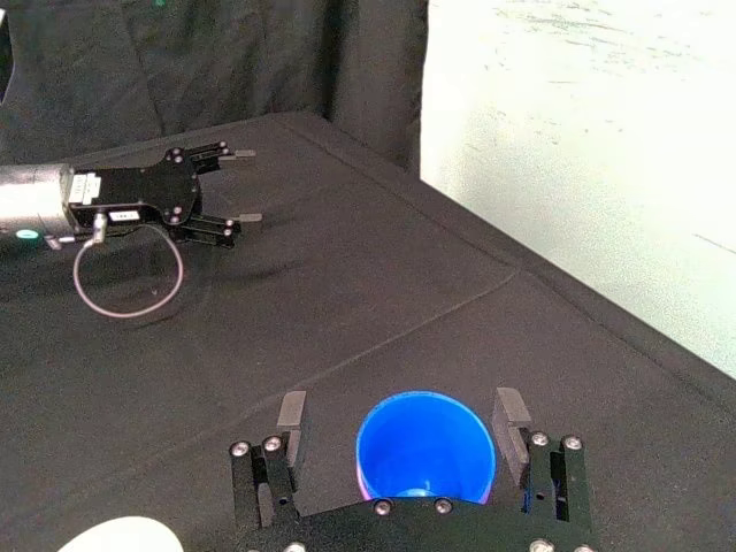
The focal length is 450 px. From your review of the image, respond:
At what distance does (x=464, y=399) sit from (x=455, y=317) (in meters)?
0.089

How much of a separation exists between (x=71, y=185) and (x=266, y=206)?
236 millimetres

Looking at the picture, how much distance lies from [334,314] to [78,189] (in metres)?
0.233

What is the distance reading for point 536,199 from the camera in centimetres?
80.9

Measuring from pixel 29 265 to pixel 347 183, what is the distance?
14.92 inches

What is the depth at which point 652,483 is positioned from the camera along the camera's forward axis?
287 mm

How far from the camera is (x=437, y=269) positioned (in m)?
0.465

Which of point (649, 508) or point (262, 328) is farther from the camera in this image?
point (262, 328)

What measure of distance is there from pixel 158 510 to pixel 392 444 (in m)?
0.157

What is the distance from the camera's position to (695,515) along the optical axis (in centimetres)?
27.1

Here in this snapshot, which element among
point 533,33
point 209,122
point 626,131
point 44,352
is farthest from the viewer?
point 209,122

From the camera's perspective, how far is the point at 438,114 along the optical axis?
3.188ft

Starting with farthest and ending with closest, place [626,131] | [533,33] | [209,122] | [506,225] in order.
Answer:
[506,225]
[209,122]
[533,33]
[626,131]

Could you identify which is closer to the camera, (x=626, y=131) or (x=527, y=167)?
(x=626, y=131)

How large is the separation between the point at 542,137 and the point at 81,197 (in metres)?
0.672

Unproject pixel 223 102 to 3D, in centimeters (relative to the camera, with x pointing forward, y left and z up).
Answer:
(78.6, 26.0, 31.5)

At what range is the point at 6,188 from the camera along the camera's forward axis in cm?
33.6

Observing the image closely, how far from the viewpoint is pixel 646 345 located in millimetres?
378

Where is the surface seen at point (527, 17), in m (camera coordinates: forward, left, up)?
(0.702, -0.242, 0.416)

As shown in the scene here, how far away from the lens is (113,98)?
0.702 meters

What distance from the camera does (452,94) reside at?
0.913m

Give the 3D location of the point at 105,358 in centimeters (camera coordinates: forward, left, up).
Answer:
(37.8, 22.5, -6.3)

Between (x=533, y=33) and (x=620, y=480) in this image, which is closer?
(x=620, y=480)
